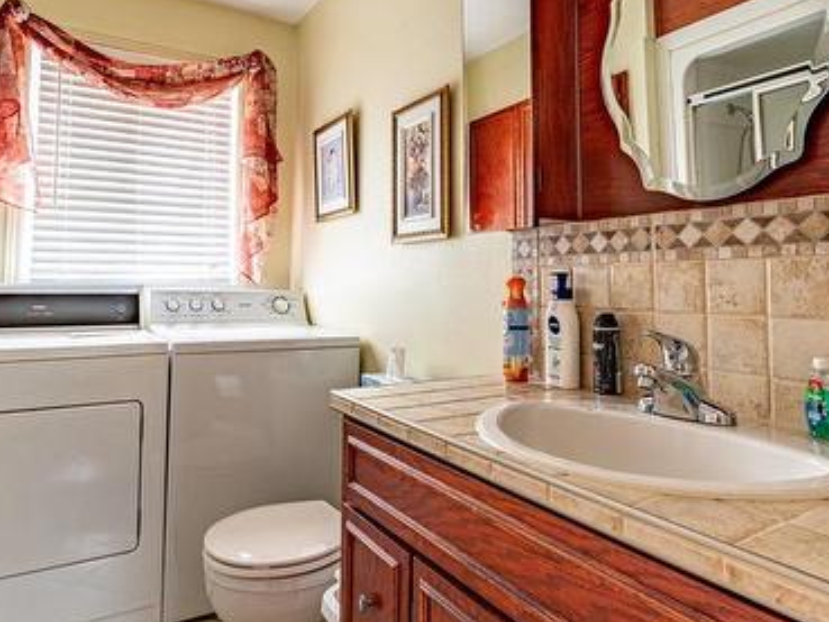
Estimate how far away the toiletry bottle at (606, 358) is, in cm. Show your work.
Edge pixels: (607, 311), (606, 395)
True size ~ 18.3 cm
Size in pixels = sqrt((607 - 606)**2 + (395 - 311)**2) = 84 px
Focal length ~ 570 px
Depth = focal length * true size / size in pixels = 570 * 18.3 / 84 = 124.2 cm
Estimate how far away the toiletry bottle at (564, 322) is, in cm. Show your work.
Edge pixels: (562, 269), (562, 389)
True size ~ 28.1 cm
Size in pixels = 389 - 269 = 120 px
Depth = focal length * true size / size in pixels = 570 * 28.1 / 120 = 133.5 cm
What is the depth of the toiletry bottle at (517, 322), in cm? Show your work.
Edge pixels: (517, 274), (517, 383)
True size ~ 27.3 cm
Size in pixels = 383 - 274 = 109 px
Depth = focal length * true size / size in pixels = 570 * 27.3 / 109 = 142.8 cm
